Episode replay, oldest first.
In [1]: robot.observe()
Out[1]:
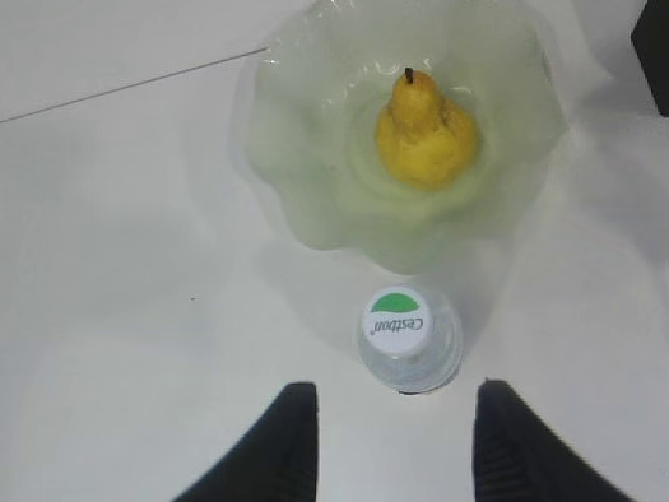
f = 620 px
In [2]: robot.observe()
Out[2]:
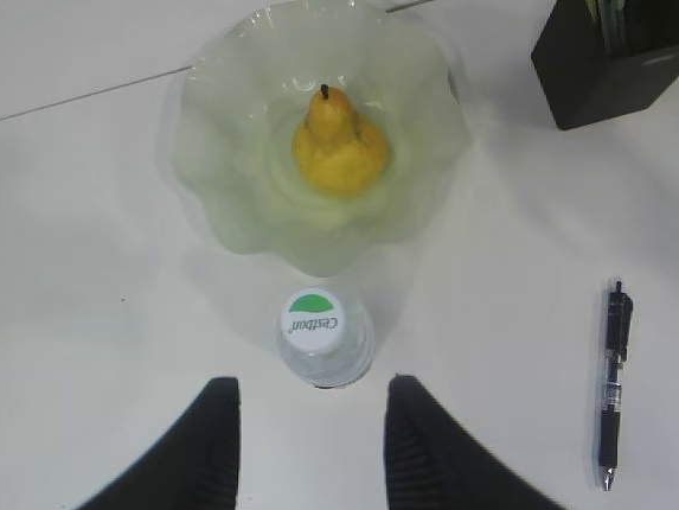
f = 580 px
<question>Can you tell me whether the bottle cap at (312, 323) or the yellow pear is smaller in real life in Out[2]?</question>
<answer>the bottle cap</answer>
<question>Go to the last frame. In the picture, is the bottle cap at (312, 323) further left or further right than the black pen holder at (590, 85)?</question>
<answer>left</answer>
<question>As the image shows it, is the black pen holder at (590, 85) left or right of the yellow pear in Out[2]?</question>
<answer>right</answer>
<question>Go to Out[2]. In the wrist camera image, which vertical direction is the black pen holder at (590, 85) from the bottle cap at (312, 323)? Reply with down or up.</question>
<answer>up</answer>
